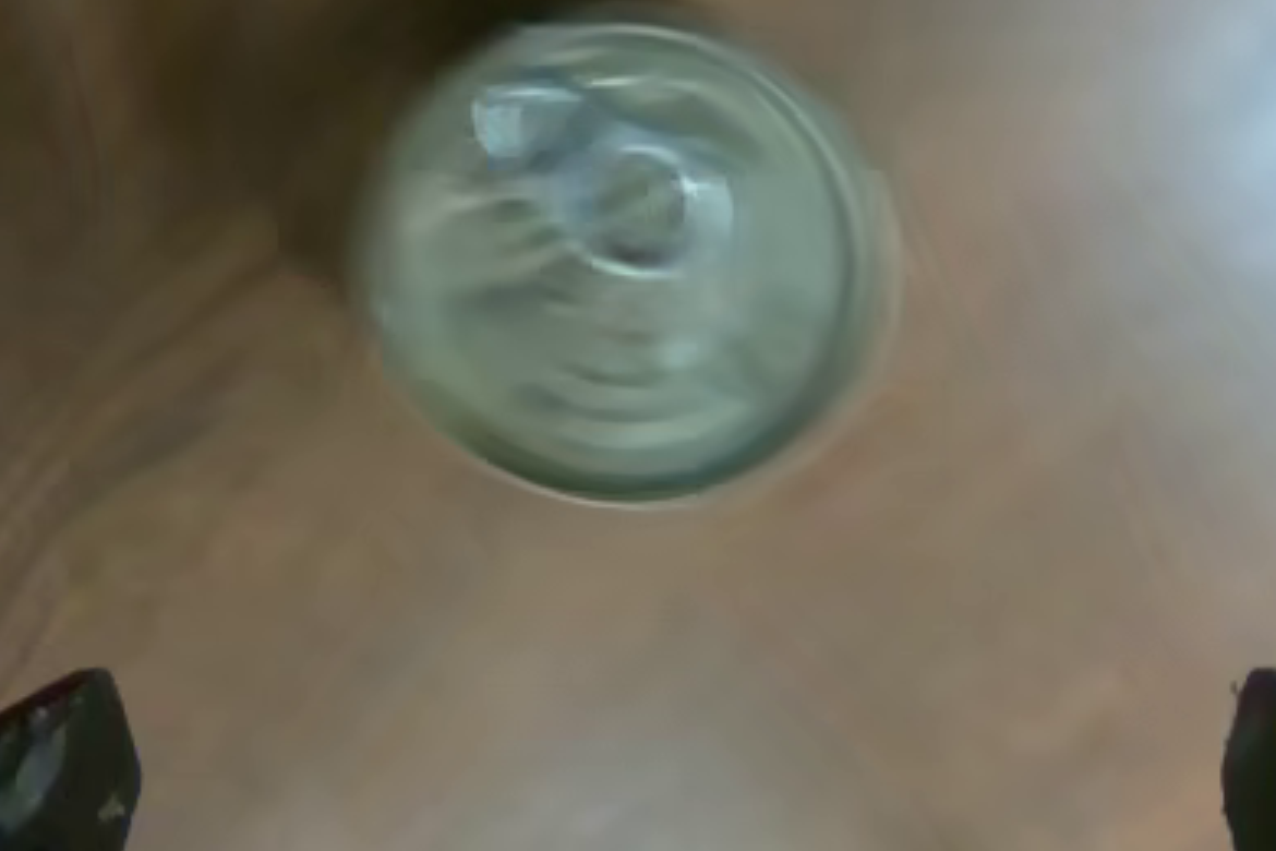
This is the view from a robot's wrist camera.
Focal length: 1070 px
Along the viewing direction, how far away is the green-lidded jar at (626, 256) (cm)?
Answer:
15.7 centimeters
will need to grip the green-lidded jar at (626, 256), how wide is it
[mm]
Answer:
75 millimeters
